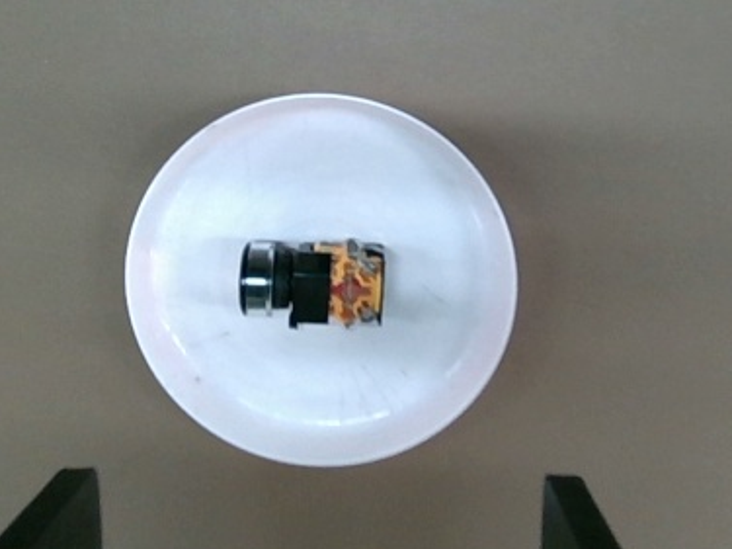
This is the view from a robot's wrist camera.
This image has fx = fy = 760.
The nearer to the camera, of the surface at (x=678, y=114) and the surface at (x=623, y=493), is the surface at (x=678, y=114).
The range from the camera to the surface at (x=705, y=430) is 15 inches.
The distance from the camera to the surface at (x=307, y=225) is 14 inches.
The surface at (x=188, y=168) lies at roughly 14 inches from the camera.
